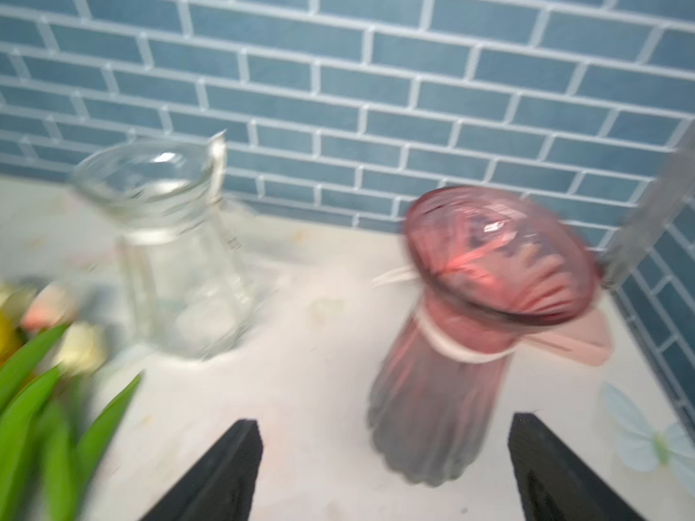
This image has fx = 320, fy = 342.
From the hand's current position, the purple-pink vase @ [458, 346] is to the right.
The scene depth at the purple-pink vase @ [458, 346] is 18.0 cm.
